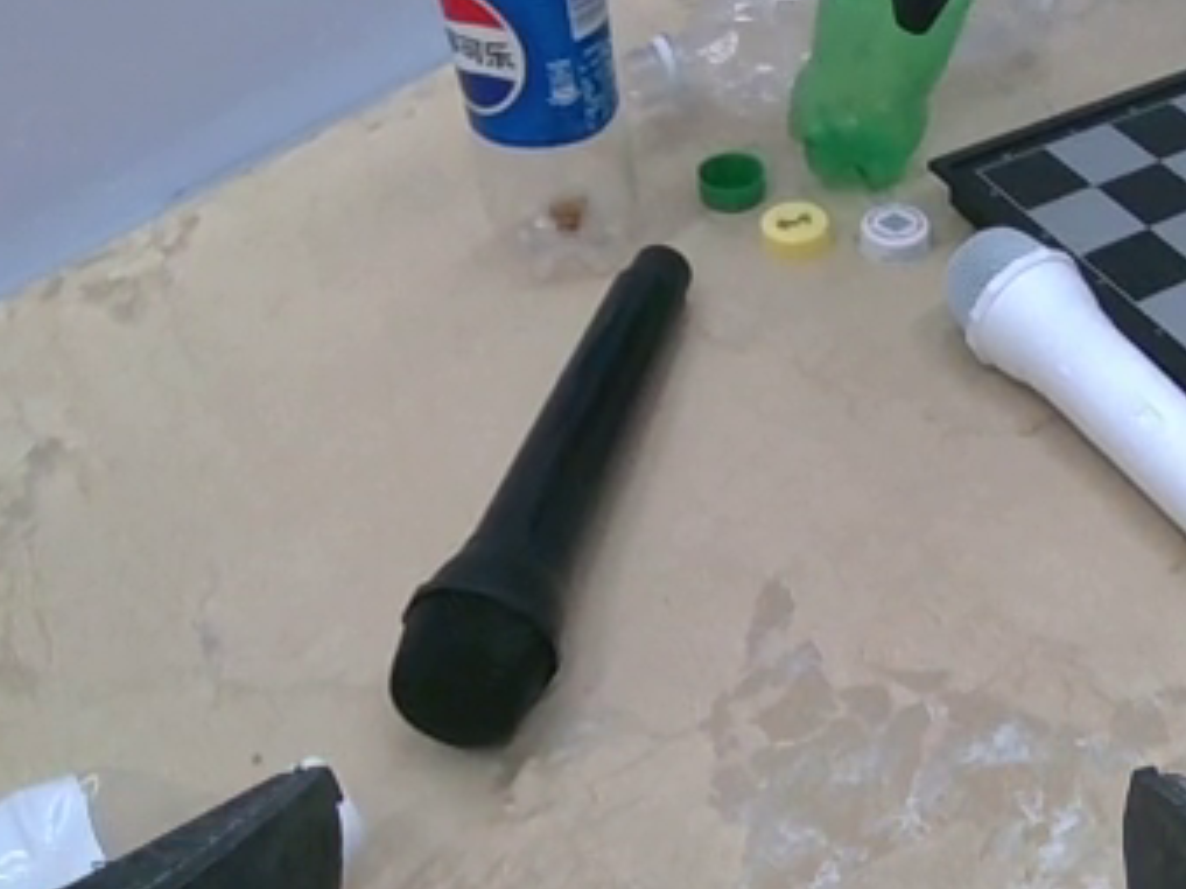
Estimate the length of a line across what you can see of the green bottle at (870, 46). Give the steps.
Physical span: about 6.0 cm
Edges: (815, 27), (944, 72)
Span in the image = sqrt((944 - 815)^2 + (72 - 27)^2) = 137 px
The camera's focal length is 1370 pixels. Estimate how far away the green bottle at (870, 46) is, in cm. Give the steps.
Depth = focal length * physical span / span in the image = 1370 * 6.0 / 137 = 60.0 cm
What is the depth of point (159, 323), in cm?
56.5
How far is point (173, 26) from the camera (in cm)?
61.6
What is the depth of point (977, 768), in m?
0.413
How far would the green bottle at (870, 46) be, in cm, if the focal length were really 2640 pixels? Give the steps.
Depth = focal length * physical span / span in the image = 2640 * 6.0 / 137 = 115.6 cm
